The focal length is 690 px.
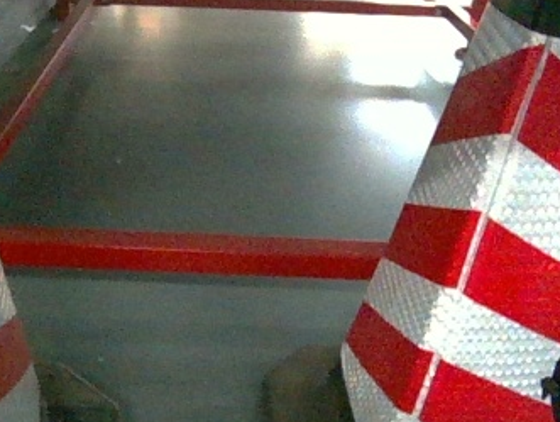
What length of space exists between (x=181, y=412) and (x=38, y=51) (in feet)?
3.907

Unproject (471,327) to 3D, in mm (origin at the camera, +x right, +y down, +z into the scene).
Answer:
(152, 94, 567)

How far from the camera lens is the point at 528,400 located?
60.1 centimetres

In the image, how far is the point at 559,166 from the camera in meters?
0.518

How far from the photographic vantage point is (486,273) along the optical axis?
1.800ft

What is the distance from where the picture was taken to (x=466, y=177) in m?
0.550

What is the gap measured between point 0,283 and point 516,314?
0.425m

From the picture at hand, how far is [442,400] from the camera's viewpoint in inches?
23.35

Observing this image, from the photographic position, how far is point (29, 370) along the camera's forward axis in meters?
0.630

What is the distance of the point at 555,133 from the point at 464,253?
110 mm

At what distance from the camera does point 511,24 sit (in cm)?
51.4

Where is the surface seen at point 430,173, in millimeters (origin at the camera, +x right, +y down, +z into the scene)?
(130, -32, 616)

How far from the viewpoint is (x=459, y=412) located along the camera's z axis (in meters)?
0.599

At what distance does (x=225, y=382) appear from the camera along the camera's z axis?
855 mm

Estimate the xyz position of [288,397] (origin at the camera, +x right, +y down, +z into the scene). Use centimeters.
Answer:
(0.9, 22.2, 81.6)

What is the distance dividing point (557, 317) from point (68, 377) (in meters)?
0.509
